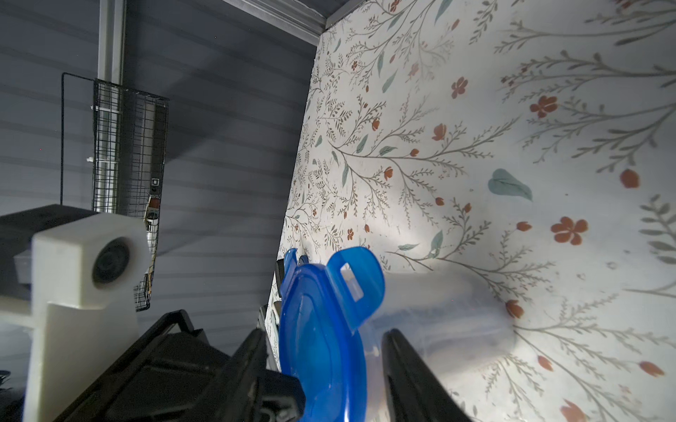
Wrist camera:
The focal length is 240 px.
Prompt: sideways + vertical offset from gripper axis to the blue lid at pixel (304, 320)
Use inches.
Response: Left 0.5 inches / down 0.9 inches

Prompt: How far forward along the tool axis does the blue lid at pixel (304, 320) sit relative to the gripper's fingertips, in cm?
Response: Around 2.8 centimetres

